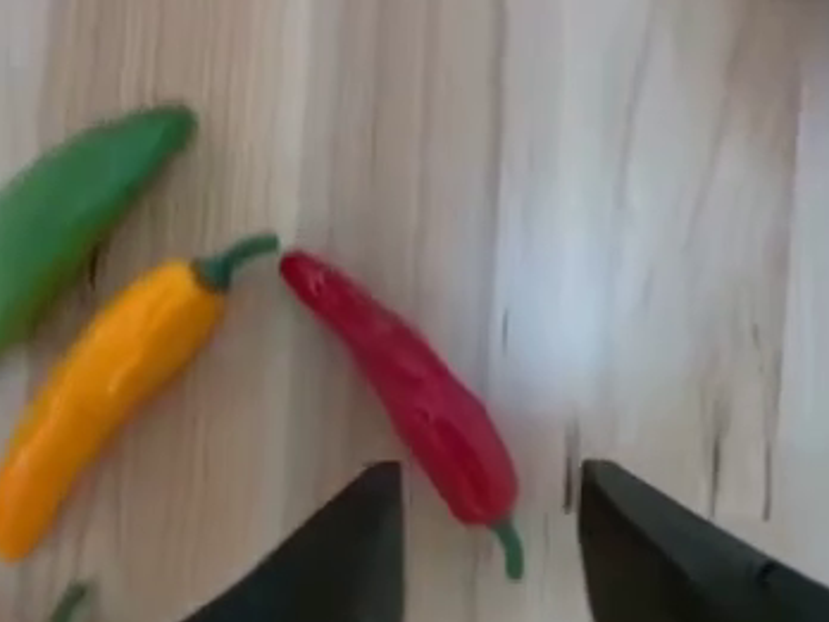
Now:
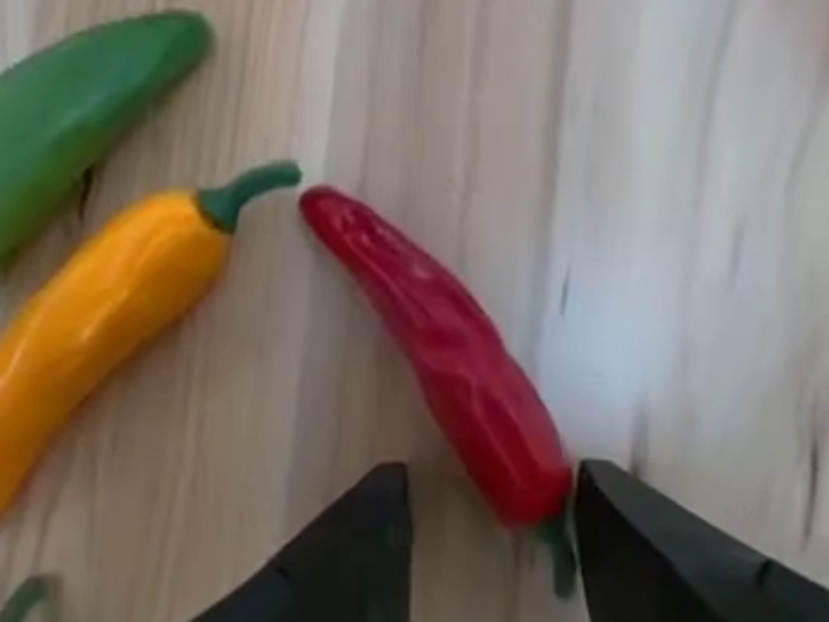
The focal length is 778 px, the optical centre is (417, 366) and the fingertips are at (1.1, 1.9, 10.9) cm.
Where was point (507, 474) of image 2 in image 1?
[462, 485]
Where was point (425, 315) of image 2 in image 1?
[388, 360]
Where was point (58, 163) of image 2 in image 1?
[75, 242]
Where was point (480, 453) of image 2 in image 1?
[439, 470]
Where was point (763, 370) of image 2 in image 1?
[672, 382]
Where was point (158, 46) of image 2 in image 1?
[153, 138]
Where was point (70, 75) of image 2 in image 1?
[81, 167]
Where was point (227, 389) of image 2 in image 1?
[227, 416]
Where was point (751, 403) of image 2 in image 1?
[663, 410]
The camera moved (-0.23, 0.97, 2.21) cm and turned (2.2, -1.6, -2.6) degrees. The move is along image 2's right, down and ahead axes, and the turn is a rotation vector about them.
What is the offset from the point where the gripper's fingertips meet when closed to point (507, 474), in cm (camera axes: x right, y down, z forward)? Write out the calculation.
In image 1: (462, 485)
Lens distortion: small
Corrected for the turn = (462, 485) rotated by (-2.2, 1.6, 2.6) degrees = (478, 518)
Shift in y = 518 - 474 = 44 px
Pixels from centre = 518 - 366 = 152 px
Depth = (focal length * move down - pixels from centre * move ahead) / shift = (778 * 0.97 - 152 * 2.21) / 44 = (754.66 - 335.92) / 44 = 418.74 / 44 = 9.5 cm
Right of the camera = (x - centre x) * depth / focal length = (507 - 417) * 9.5 / 778 = 1.1 cm
Down from the camera = (y - centre y) * depth / focal length = (474 - 366) * 9.5 / 778 = 1.3 cm
From the fingertips = (right, down, depth) - fingertips = (1.1, 1.3, 9.5) - (1.1, 1.9, 10.9) = (0.0, -0.6, -1.4) cm
Would the fingertips close on that exact spot? yes
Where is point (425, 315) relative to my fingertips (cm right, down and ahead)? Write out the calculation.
In image 1: (388, 360)
Lens distortion: small
Corrected for the turn = (388, 360) rotated by (-2.2, 1.6, 2.6) degrees = (409, 389)
Shift in y = 389 - 315 = 74 px
Pixels from centre = 389 - 366 = 23 px
Depth = (focal length * move down - pixels from centre * move ahead) / shift = (778 * 0.97 - 23 * 2.21) / 74 = (754.66 - 50.83) / 74 = 703.83 / 74 = 9.5 cm
Right of the camera = (x - centre x) * depth / focal length = (425 - 417) * 9.5 / 778 = 0.1 cm
Down from the camera = (y - centre y) * depth / focal length = (315 - 366) * 9.5 / 778 = -0.6 cm
From the fingertips = (right, down, depth) - fingertips = (0.1, -0.6, 9.5) - (1.1, 1.9, 10.9) = (-1.0, -2.5, -1.4) cm
Would the fingertips close on that exact spot? no
